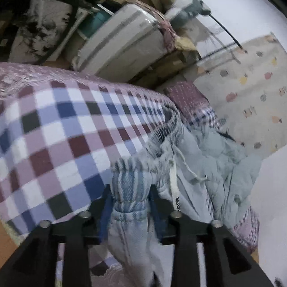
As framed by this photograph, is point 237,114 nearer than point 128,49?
No

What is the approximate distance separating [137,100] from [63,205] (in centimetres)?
30.1

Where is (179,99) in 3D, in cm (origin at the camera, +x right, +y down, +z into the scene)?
(22.6, -27.1, 79.5)

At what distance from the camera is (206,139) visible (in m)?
0.760

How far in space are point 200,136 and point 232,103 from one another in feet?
2.454

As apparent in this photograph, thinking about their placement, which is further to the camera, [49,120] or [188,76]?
[188,76]

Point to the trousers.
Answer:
[130, 213]

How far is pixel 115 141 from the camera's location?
0.655ft

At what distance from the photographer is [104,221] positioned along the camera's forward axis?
0.078m

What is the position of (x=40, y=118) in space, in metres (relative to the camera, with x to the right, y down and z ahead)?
(-0.114, -0.031, 0.120)

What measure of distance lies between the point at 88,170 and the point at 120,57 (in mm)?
818

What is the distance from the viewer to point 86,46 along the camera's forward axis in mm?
747

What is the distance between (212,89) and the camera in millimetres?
1182

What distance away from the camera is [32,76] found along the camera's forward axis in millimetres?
130

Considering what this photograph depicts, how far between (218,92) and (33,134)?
145.8 centimetres

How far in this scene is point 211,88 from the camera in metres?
1.184

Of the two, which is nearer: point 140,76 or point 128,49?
point 128,49

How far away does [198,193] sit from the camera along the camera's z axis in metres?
0.332
